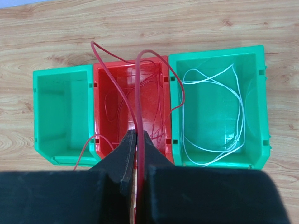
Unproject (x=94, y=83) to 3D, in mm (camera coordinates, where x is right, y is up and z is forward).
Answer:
(-88, 45, 313)

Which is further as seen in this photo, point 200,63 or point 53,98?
point 53,98

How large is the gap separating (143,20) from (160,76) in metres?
0.115

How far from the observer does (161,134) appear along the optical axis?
0.361 meters

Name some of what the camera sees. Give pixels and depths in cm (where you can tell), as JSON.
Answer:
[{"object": "red bin", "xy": [100, 117], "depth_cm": 31.6}, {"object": "white cable", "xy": [240, 100]}]

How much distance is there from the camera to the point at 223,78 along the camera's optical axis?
342 millimetres

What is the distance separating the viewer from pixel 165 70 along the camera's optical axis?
28.8cm

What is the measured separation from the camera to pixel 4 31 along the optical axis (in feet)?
1.504

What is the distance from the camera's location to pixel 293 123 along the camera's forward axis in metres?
0.322

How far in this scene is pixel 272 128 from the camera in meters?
0.329

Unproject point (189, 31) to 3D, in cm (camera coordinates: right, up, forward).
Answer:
(7.0, 14.3, 35.9)

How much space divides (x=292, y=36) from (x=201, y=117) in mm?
186

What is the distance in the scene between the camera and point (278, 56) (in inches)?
12.89

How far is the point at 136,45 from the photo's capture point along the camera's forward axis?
1.252 ft

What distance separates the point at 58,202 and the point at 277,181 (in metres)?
0.378

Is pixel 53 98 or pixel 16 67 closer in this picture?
pixel 53 98

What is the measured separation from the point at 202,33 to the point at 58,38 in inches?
11.75

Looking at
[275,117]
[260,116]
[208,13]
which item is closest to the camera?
[260,116]
